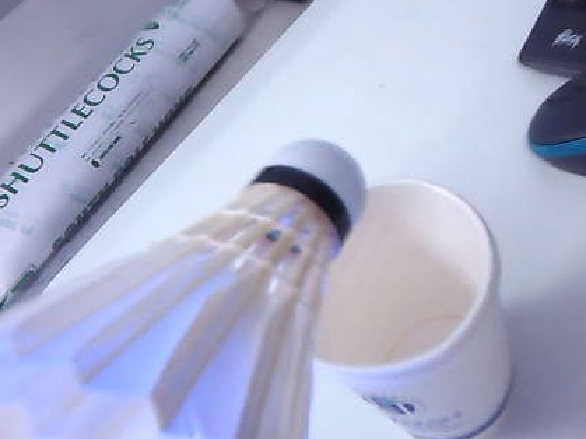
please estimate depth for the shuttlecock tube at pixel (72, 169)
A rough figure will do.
51 cm.
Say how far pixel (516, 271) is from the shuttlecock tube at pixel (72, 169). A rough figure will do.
36 cm.
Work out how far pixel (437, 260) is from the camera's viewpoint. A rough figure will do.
22 cm.
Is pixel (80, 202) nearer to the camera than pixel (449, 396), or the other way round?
Pixel (449, 396).
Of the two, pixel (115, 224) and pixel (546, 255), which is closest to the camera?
Pixel (546, 255).
